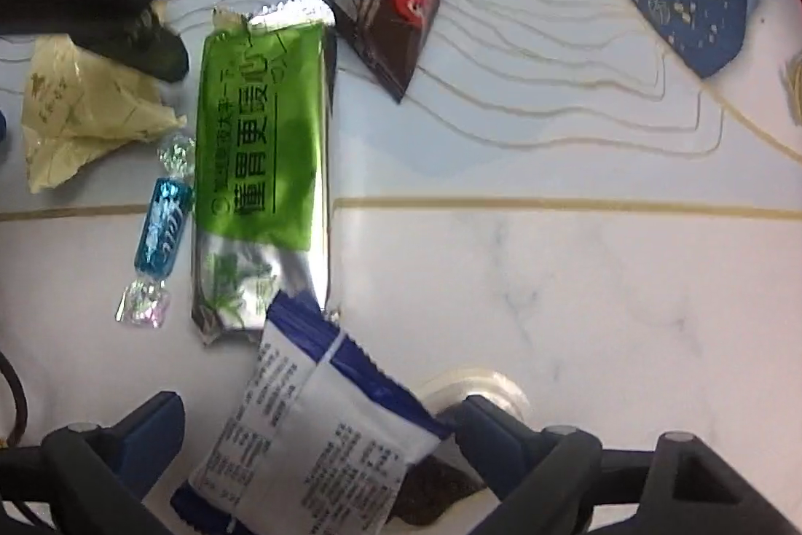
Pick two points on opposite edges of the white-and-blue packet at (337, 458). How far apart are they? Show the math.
Real size ≈ 5.1 cm
Edge pixels: (237, 407), (398, 489)
Size in pixels = √((398 - 237)² + (489 - 407)²) = 181 px
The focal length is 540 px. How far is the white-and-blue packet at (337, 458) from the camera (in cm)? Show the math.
Distance = focal length × real size / size in pixels = 540 × 5.1 / 181 = 15.2 cm
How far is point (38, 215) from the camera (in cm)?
20.4
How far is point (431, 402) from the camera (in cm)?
17.3
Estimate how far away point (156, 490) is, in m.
0.183
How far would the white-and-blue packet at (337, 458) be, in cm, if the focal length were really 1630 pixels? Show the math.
Distance = focal length × real size / size in pixels = 1630 × 5.1 / 181 = 45.9 cm
